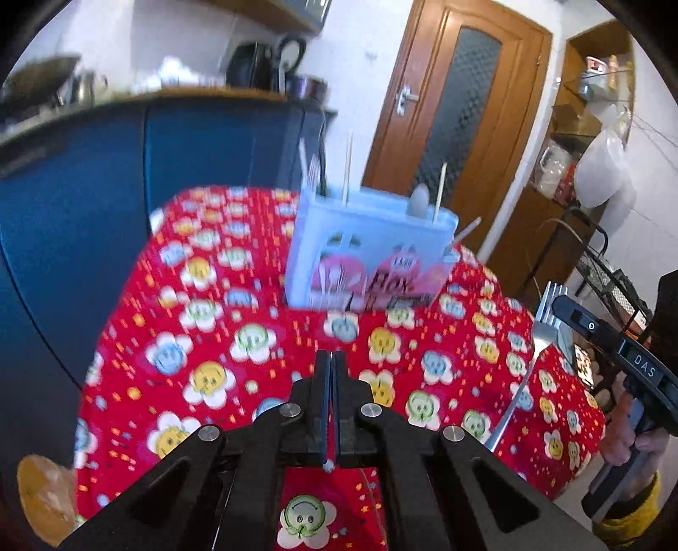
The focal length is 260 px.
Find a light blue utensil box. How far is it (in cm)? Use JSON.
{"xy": [369, 254], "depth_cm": 23.5}
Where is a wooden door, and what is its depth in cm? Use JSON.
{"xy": [458, 106], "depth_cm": 107.7}
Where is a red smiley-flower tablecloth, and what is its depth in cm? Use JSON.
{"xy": [212, 339], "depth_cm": 20.2}
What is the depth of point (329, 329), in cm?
24.3
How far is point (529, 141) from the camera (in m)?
1.020
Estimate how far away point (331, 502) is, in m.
0.125
